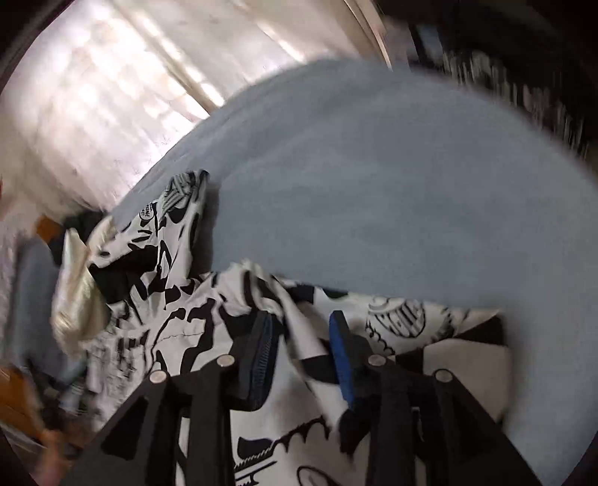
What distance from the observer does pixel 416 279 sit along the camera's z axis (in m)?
0.132

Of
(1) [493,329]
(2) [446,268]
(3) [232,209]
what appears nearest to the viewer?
(1) [493,329]

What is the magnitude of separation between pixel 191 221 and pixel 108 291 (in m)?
0.224

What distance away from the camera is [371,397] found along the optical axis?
0.204 ft

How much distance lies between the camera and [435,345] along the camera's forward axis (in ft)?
0.320

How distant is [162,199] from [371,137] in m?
0.342

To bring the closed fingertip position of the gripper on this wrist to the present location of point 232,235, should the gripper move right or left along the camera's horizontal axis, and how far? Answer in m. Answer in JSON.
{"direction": "left", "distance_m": 0.079}

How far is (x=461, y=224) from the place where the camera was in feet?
0.444

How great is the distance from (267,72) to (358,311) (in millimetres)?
1109

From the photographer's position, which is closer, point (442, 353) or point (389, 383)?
point (389, 383)

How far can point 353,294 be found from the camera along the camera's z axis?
0.479 feet

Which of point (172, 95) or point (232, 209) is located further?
point (172, 95)

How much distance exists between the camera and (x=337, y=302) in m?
0.147

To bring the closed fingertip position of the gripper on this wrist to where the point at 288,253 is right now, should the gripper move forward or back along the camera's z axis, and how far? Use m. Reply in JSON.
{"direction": "forward", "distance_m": 0.070}

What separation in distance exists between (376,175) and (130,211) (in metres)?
0.845

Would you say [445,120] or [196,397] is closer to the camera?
[196,397]

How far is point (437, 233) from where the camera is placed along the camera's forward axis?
14.2 centimetres

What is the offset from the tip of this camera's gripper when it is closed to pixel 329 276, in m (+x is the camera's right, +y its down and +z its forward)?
(0.019, -0.022, 0.037)

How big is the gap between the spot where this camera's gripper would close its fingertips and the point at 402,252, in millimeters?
82

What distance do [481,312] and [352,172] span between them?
0.172m

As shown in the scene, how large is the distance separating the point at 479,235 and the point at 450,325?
0.232 ft

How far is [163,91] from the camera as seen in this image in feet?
2.421

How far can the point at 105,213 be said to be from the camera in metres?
1.091

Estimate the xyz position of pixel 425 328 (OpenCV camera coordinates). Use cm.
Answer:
(6.9, 4.0, 11.0)

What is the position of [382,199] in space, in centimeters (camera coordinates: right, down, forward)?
(6.8, -4.8, 18.1)

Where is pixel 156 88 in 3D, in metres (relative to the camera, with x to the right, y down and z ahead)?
(-0.687, -0.802, 0.710)

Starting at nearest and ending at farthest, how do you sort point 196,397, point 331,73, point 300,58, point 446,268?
point 196,397 → point 446,268 → point 331,73 → point 300,58
